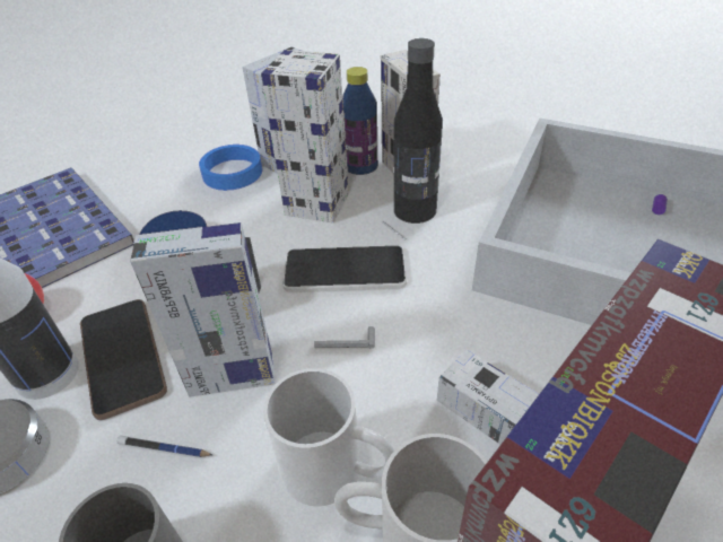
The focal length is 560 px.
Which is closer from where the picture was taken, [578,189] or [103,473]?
[103,473]

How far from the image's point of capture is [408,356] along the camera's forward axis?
1.935 feet

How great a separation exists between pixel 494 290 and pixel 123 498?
0.427 meters

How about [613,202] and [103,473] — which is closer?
[103,473]

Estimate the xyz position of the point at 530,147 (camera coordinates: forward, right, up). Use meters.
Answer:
(0.743, 0.226, 0.165)

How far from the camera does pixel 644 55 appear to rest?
1.119 meters

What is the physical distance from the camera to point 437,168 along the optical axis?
0.710m

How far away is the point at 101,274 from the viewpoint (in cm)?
70.1

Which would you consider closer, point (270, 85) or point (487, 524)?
point (487, 524)

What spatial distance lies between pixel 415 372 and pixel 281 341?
5.90 inches

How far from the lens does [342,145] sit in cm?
74.0

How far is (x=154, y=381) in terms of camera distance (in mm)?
568

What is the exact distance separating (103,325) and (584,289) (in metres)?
0.529

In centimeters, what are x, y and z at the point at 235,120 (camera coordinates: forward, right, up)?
(98.5, -22.3, 26.7)

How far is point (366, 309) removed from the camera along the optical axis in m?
0.641

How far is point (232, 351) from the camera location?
20.67 inches

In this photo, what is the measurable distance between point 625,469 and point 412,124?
51.8 cm

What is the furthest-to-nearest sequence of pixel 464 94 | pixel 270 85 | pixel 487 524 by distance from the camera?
pixel 464 94
pixel 270 85
pixel 487 524

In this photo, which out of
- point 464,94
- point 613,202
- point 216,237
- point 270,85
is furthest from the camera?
point 464,94

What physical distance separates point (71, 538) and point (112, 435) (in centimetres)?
14.5

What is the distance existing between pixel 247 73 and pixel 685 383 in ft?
2.263

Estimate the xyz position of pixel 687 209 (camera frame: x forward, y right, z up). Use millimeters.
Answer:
(749, 439, 83)

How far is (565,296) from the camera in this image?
602 millimetres
